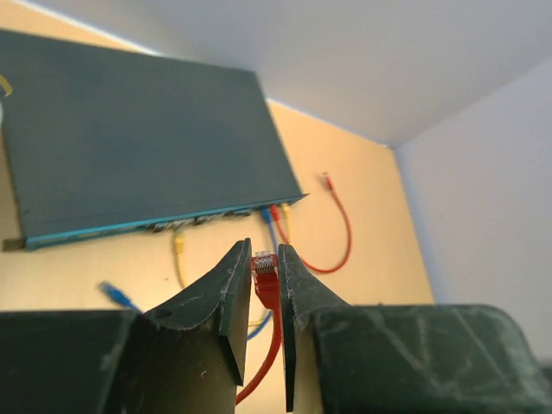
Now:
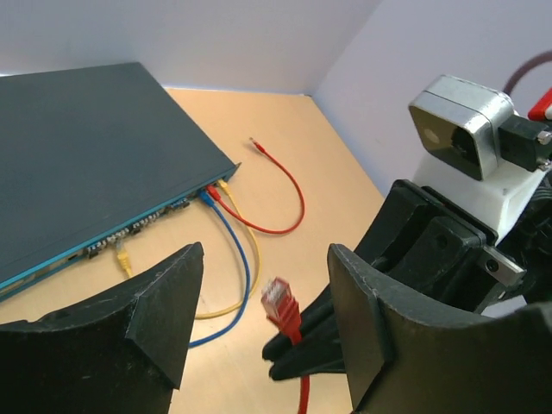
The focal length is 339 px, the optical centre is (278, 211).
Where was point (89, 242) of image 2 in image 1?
[159, 220]
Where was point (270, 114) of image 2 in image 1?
[350, 155]
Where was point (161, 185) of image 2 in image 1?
[234, 191]
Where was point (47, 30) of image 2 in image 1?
[194, 26]
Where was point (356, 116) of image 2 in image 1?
[430, 186]
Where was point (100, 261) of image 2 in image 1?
[159, 238]
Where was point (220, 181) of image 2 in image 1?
[284, 204]
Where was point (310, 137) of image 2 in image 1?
[379, 190]
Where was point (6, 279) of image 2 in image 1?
[88, 228]
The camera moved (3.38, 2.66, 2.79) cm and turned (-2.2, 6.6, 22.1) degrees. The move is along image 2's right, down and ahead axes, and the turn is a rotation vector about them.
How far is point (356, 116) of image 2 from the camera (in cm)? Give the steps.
Match in image 1: (430, 186)
Lens distortion: small
Without the rotation = (430, 186) rotated by (2.2, -6.6, -22.1) degrees = (365, 128)
Parallax in y = 128 − 116 = 12 px
Pixels from centre = 128 − 211 = -83 px
Depth = (focal length × move down − pixels from centre × move ahead) ÷ parallax = (339 × 2.66 − (-83) × 2.79) ÷ 12 = (901.74 − (-231.57)) ÷ 12 = 1133.31 ÷ 12 = 94.4 cm
